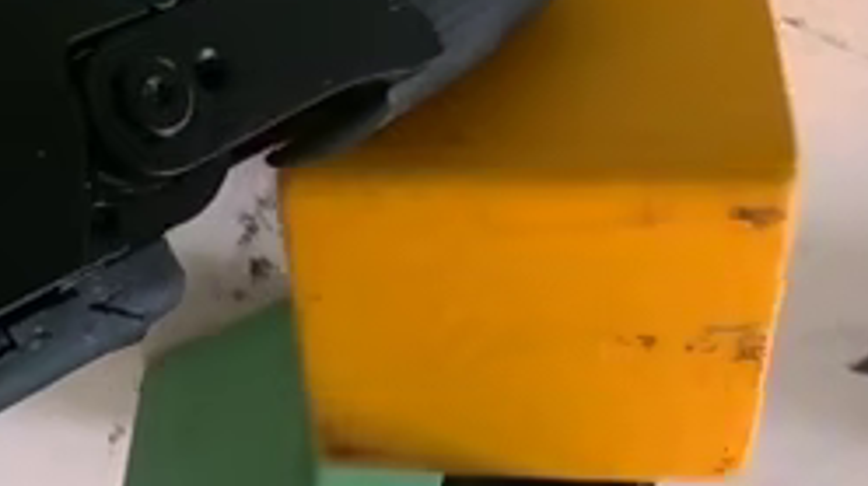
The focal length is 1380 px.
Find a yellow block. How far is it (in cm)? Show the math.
Pixel: (537, 274)
Edges: (285, 201), (792, 201)
Size in pixels = 792 - 285 = 507 px
Physical size ≈ 4.2 cm
Distance from the camera = focal length · physical size / size in pixels = 1380 · 4.2 / 507 = 11.4 cm
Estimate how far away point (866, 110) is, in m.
0.181
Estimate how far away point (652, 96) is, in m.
0.122
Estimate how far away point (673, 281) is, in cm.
11.9
